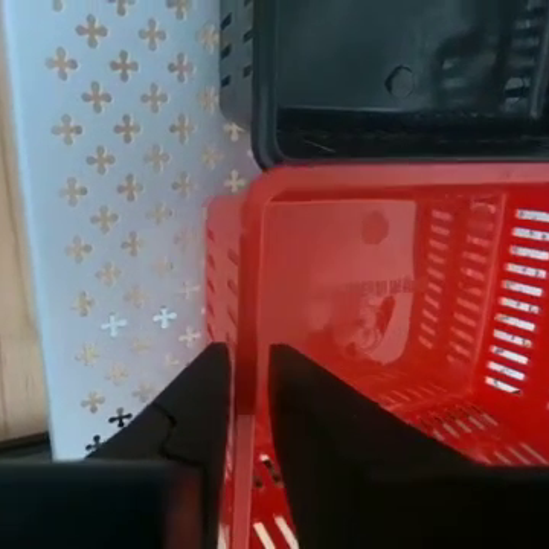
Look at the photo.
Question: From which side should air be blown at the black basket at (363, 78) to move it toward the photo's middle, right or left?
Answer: right

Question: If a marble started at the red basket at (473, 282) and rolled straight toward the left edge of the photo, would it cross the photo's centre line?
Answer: yes

